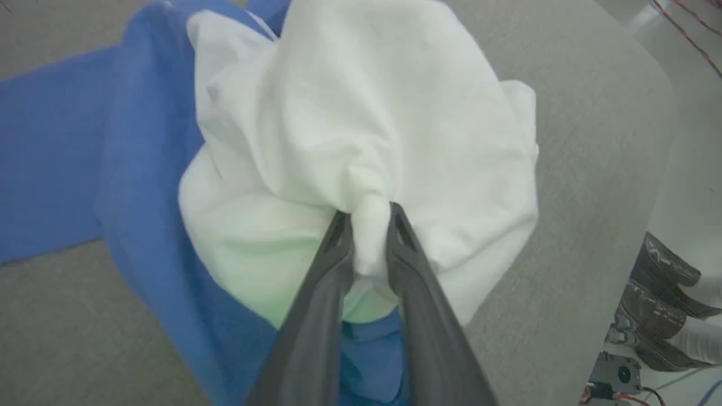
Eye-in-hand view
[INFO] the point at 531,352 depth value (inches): 6.4
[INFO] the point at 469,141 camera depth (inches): 4.5
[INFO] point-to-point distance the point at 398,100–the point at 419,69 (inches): 0.6
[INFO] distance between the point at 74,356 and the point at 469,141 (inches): 7.5
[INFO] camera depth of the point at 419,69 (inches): 4.4
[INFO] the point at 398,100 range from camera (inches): 4.4
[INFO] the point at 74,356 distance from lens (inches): 4.3
